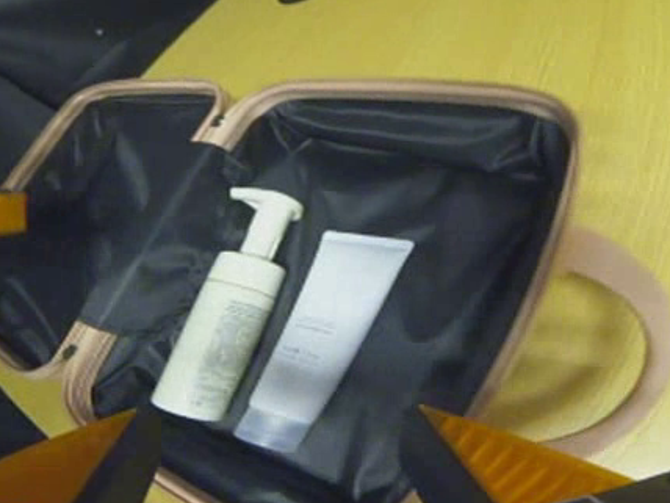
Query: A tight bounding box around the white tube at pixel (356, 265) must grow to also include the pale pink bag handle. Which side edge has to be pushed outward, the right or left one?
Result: Right.
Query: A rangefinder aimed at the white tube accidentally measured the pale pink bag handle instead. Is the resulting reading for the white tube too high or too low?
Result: Too low.
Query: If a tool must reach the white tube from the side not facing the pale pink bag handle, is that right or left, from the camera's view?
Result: Left.
